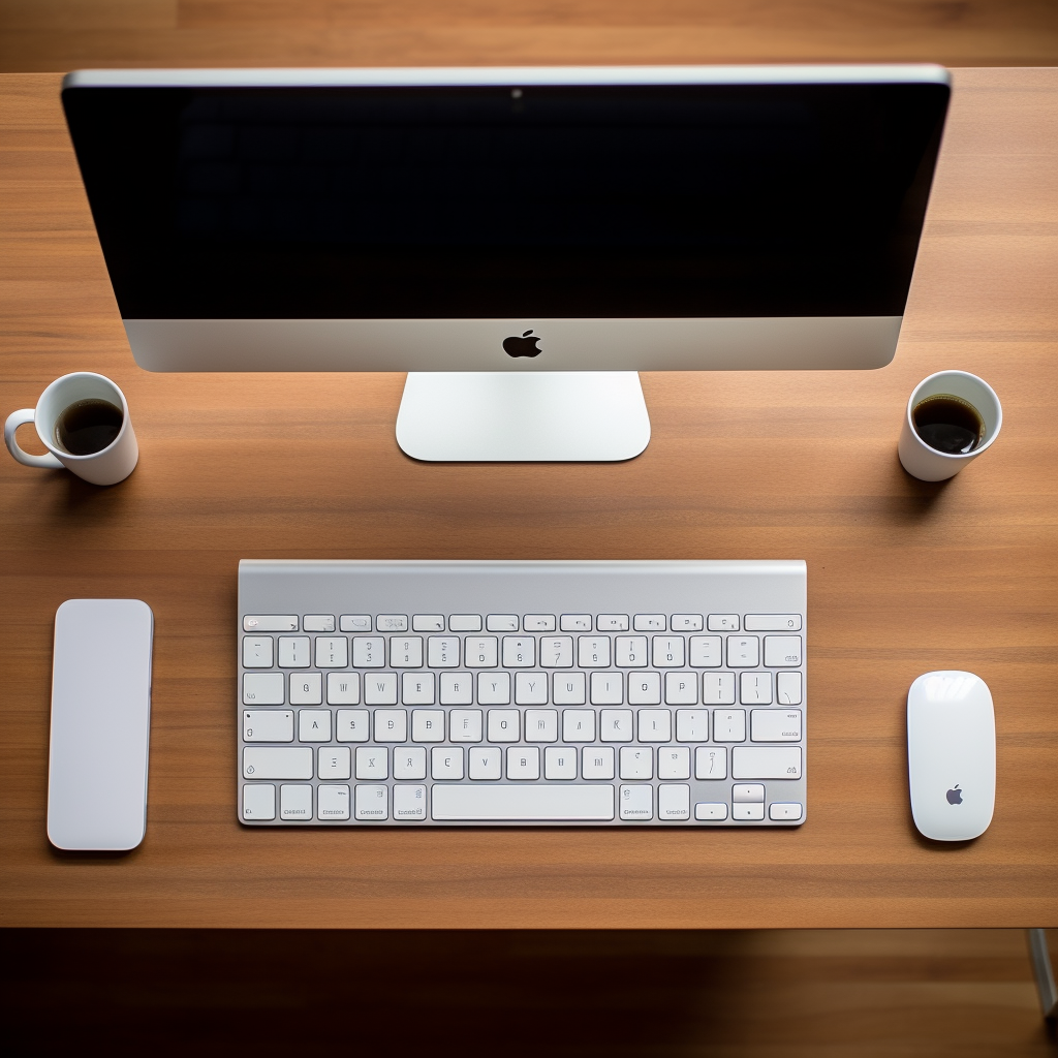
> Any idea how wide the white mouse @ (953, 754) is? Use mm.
48 mm.
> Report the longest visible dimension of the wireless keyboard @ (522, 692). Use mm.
310 mm.
